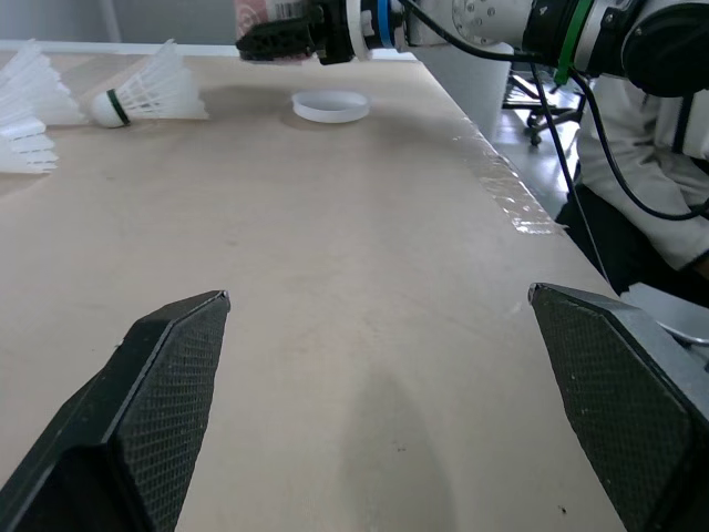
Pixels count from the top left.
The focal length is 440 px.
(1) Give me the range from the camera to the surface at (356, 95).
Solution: Approx. 15.2in.
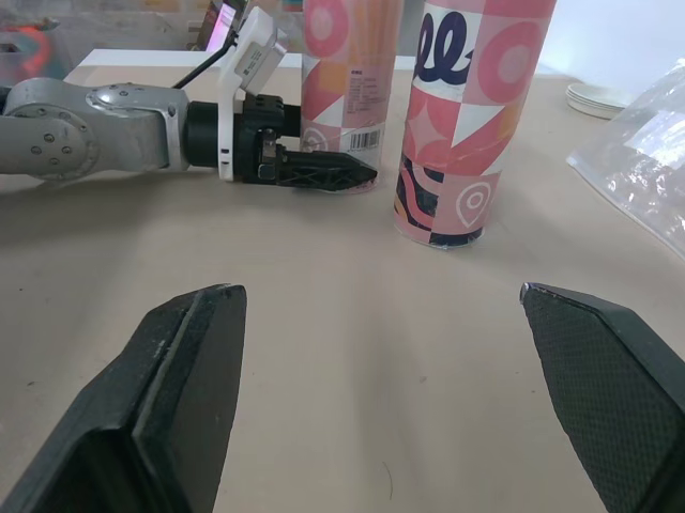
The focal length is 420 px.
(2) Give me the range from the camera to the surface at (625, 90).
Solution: Approx. 22.7in.
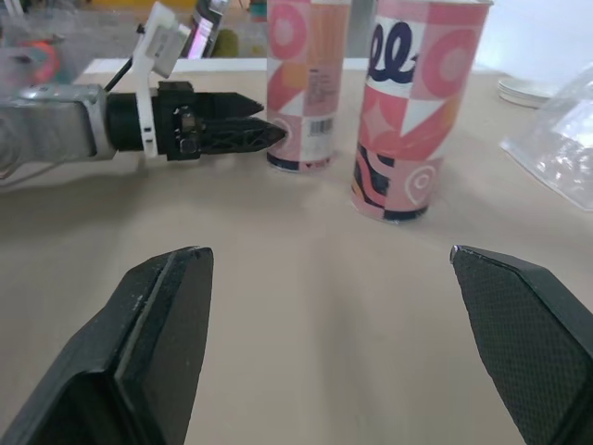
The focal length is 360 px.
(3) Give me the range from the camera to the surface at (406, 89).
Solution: Approx. 8.7in.
